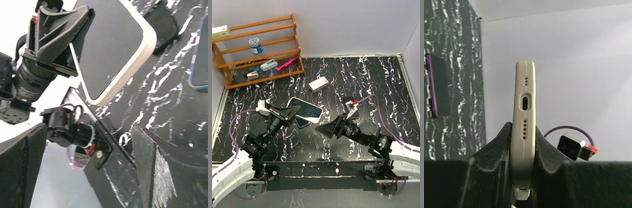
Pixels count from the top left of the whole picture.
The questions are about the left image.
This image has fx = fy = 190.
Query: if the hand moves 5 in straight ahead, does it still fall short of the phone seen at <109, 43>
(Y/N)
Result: N
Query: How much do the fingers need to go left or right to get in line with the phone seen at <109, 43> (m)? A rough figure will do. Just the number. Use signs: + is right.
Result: 0.02
